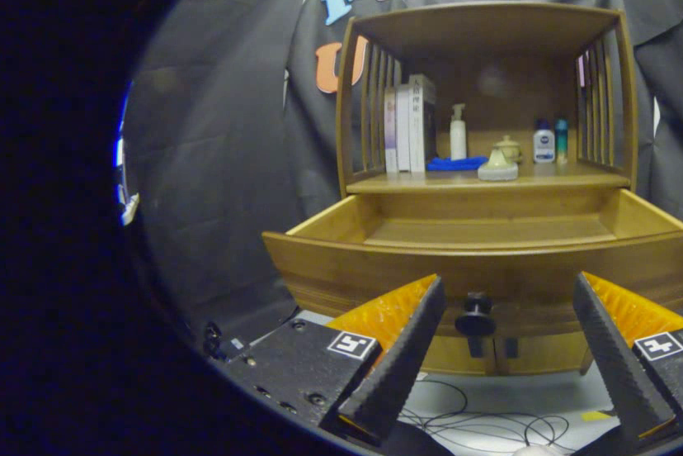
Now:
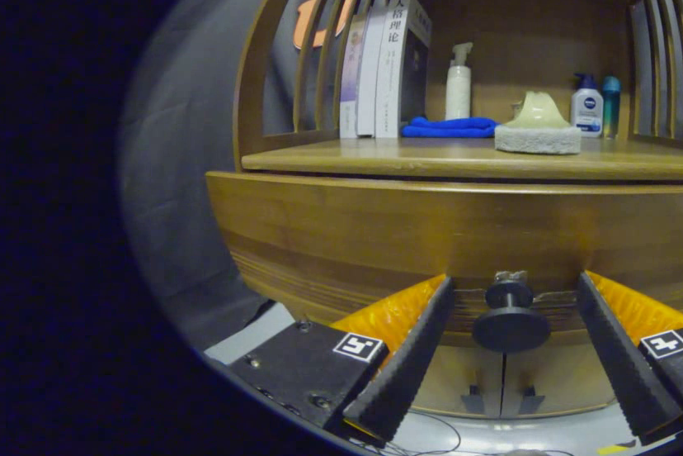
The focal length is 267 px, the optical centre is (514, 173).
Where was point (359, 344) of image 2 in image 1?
on the gripper
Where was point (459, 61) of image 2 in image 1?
[457, 116]
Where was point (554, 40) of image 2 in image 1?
[524, 91]
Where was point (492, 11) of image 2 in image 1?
[476, 69]
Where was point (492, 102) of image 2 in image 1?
[481, 143]
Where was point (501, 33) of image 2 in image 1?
[483, 88]
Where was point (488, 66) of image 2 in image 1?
[477, 116]
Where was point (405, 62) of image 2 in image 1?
[424, 123]
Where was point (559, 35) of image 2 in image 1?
[527, 86]
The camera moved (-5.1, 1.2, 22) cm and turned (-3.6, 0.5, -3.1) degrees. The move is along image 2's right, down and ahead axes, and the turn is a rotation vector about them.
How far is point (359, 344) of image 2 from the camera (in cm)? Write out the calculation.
In image 1: it moves with the camera, so can't triangulate
Estimated depth ≈ 6.0 cm
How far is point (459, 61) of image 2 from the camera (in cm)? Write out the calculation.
In image 1: (457, 116)
Lens distortion: too large to triangulate
Estimated depth ≈ 48.5 cm
